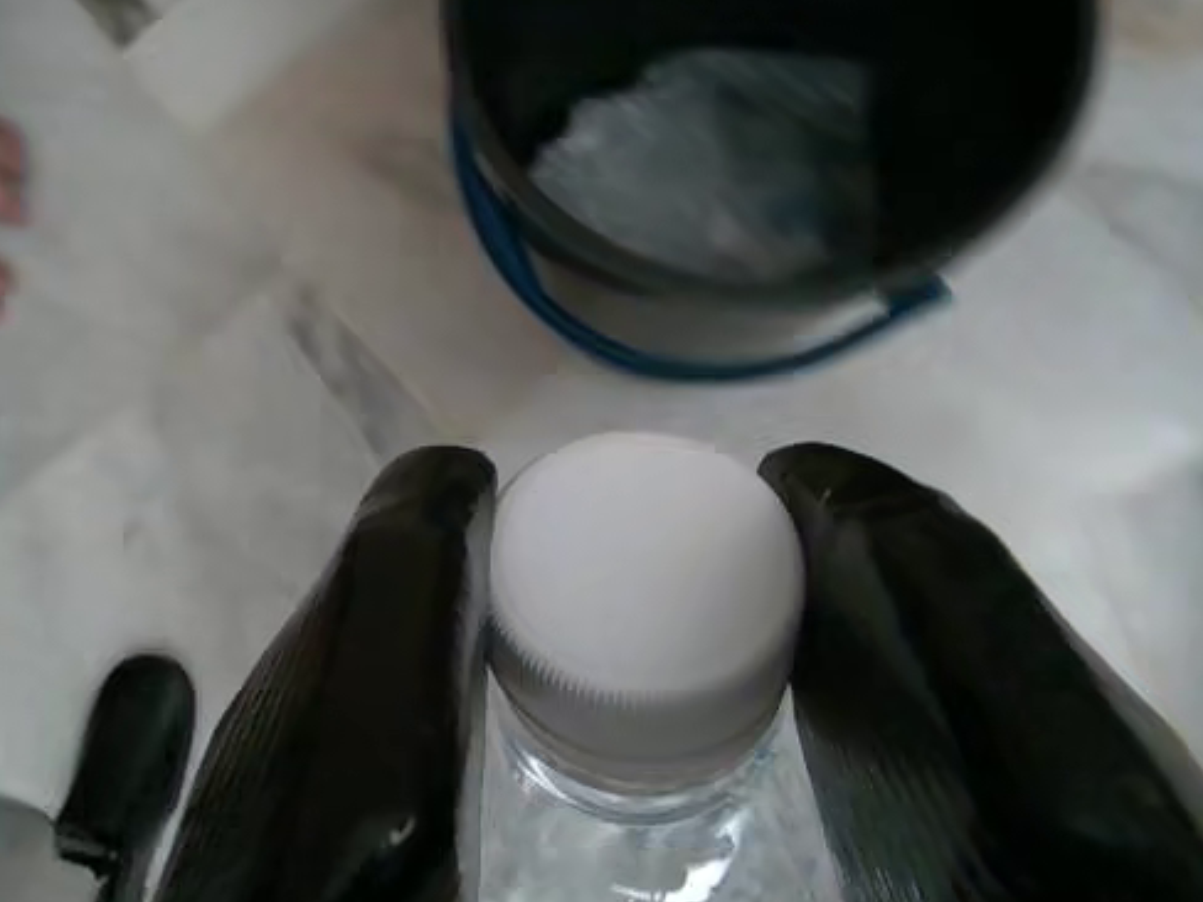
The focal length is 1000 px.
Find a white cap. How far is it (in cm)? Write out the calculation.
Position in the image: (644, 560)
Endpoints: (647, 434), (647, 780)
Size in pixels = 780 − 434 = 346 px
True size ≈ 3.1 cm
Distance from the camera = focal length × true size ÷ size in pixels = 1000 × 3.1 ÷ 346 = 9.0 cm
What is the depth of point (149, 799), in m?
0.644
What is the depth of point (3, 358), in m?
0.747
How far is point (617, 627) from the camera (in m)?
0.083
